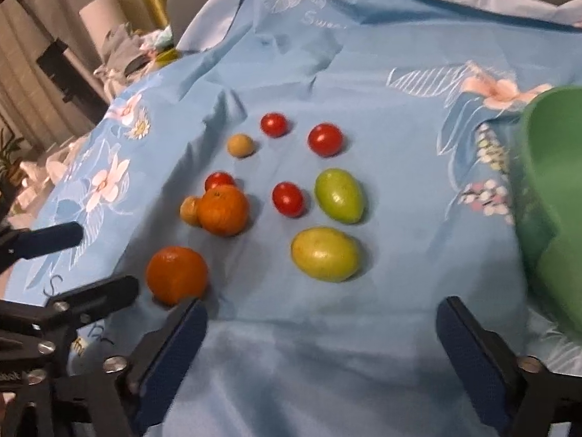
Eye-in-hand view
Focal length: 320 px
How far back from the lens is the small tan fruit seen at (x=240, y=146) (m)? approx. 0.300 m
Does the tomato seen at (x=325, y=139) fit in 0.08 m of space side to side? yes
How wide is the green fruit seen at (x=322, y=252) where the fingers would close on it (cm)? approx. 4.5 cm
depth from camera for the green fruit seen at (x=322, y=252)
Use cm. approx. 18.9 cm
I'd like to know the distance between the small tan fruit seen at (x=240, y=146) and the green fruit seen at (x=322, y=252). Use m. approx. 0.164 m
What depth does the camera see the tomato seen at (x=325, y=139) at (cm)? approx. 27.1 cm
